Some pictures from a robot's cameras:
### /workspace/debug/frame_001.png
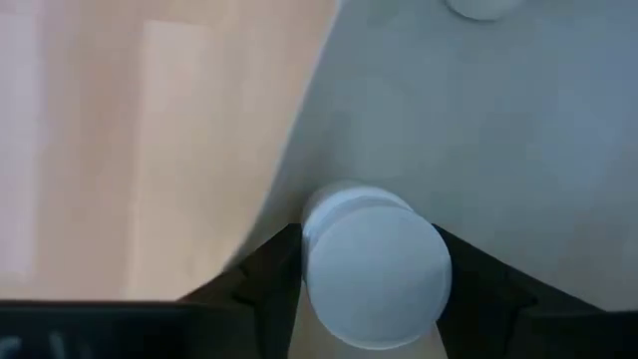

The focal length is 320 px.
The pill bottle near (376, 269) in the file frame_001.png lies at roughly 7.7 centimetres from the camera.
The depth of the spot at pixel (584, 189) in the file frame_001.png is 14.8 centimetres.
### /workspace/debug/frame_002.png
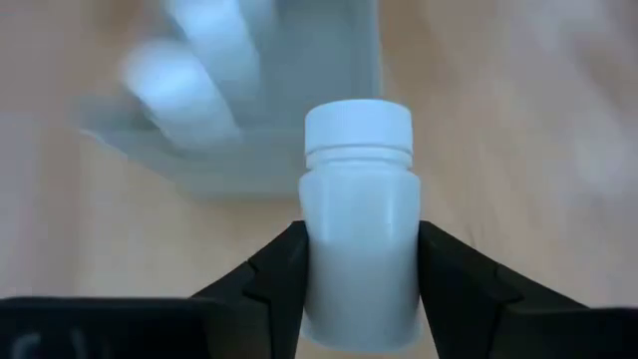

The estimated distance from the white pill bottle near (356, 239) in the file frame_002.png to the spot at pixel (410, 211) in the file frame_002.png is 1.9 centimetres.
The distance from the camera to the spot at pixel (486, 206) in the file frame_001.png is 14.9 centimetres.
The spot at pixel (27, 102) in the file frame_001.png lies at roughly 15.2 centimetres from the camera.
